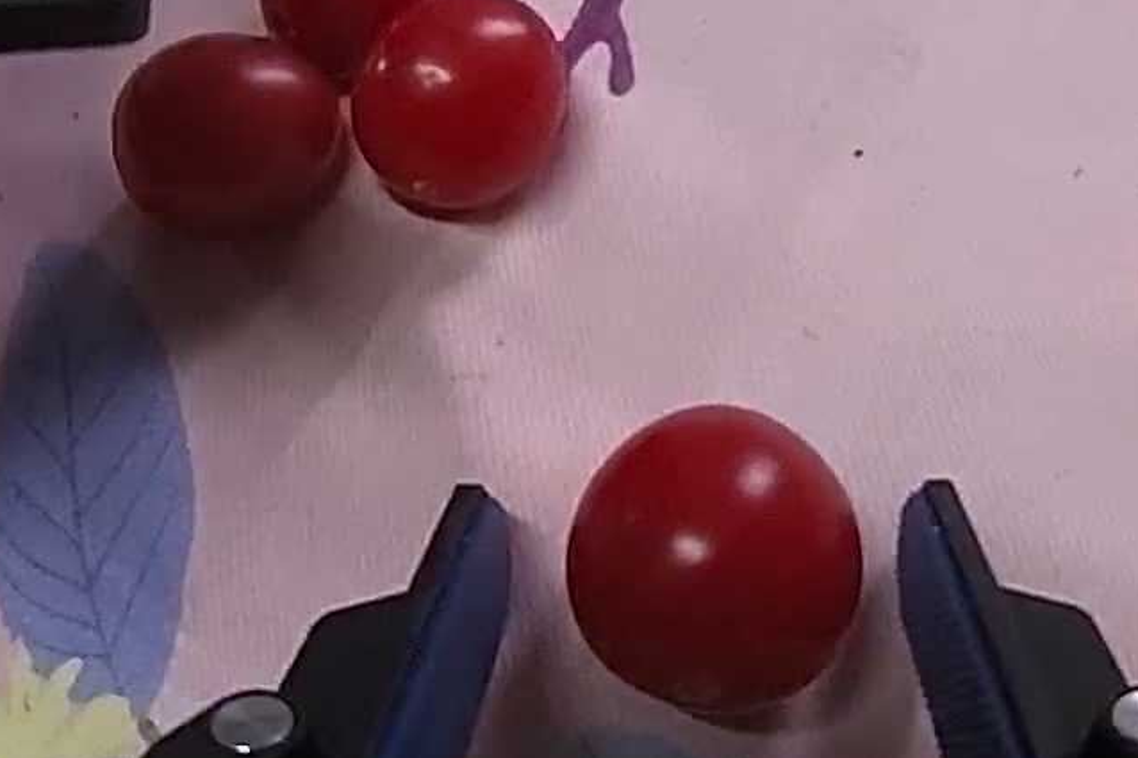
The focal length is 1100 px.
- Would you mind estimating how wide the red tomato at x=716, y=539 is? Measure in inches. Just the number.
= 1.2
